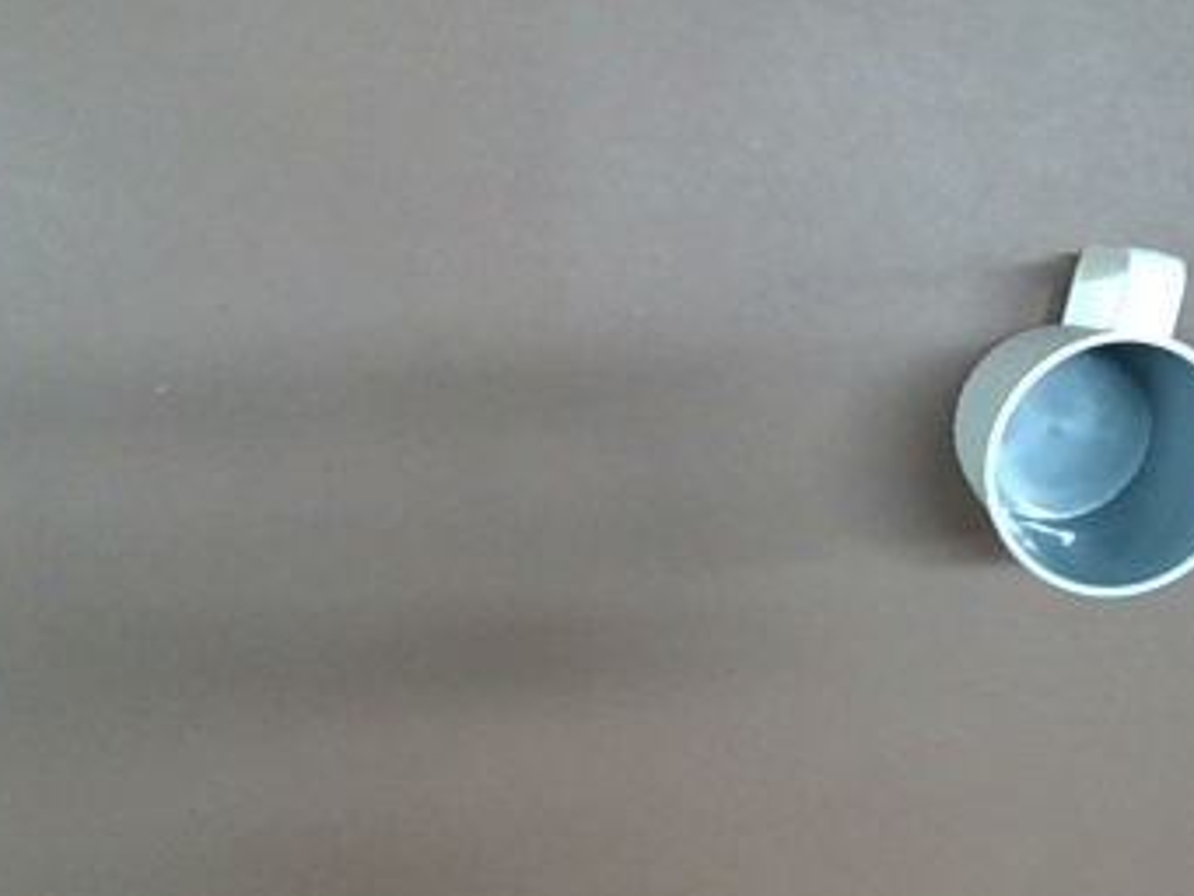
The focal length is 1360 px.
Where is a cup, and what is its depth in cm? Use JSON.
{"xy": [1101, 432], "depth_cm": 49.5}
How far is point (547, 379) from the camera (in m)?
0.500
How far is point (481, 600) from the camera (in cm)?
52.1
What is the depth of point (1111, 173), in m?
0.479
